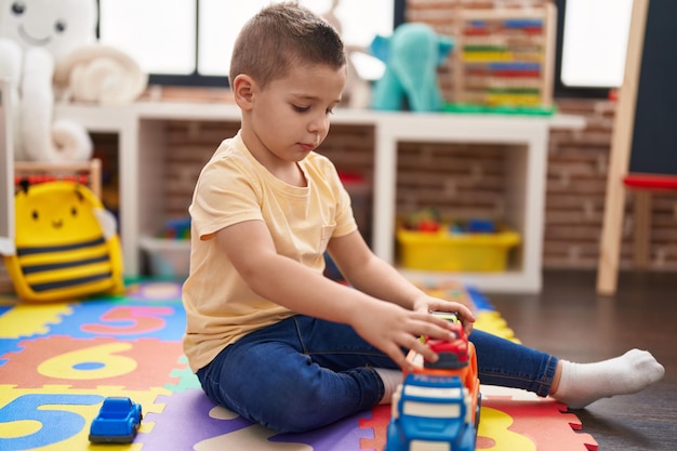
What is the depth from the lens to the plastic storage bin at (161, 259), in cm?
219.5
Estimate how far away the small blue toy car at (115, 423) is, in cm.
98.2
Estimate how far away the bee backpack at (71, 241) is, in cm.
186.7
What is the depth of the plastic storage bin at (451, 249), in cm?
219.7
